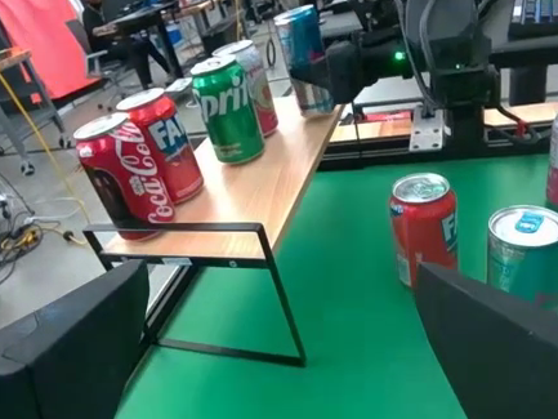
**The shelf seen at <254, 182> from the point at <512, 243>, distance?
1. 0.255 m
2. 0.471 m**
1

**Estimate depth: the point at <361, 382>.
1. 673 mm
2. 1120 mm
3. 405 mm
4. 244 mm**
3

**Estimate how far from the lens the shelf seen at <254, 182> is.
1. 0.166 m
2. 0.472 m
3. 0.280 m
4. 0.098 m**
2

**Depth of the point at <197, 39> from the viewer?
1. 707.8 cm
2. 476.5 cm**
2

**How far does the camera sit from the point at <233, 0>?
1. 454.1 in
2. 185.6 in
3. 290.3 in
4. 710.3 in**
2

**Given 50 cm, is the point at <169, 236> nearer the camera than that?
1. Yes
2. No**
1

